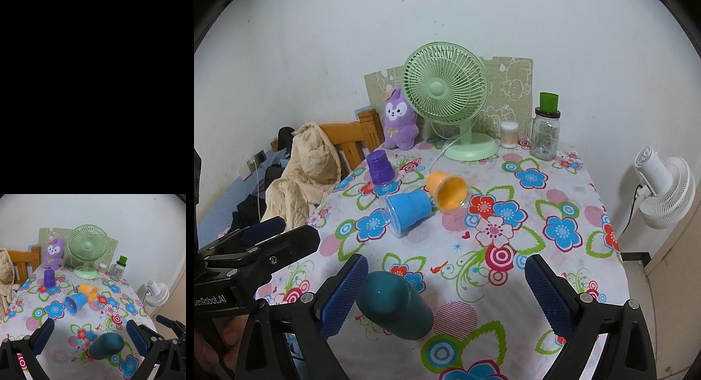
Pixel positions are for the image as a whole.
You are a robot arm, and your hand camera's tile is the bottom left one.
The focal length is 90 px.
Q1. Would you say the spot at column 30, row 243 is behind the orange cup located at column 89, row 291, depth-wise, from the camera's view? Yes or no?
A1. Yes.

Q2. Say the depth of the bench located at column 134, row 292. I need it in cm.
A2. Approximately 57.7 centimeters.

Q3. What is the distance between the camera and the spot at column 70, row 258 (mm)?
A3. Approximately 634 millimeters.

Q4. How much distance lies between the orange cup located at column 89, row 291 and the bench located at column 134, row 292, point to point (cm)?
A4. Approximately 38.1 centimeters.

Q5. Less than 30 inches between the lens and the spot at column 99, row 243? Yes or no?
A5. Yes.

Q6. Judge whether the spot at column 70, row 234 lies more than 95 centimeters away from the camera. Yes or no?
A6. No.

